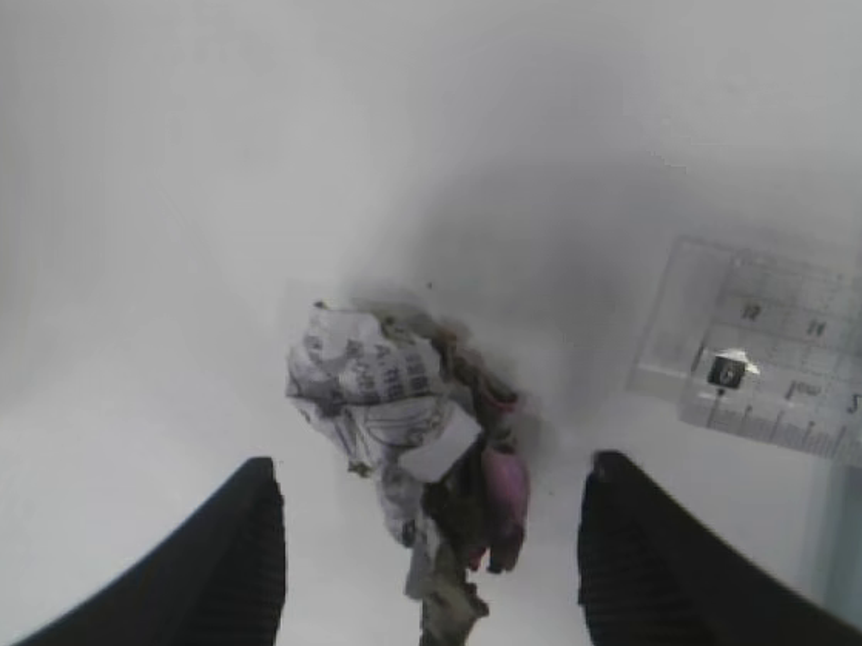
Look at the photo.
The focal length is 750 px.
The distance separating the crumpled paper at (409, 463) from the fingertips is 0.5 cm.
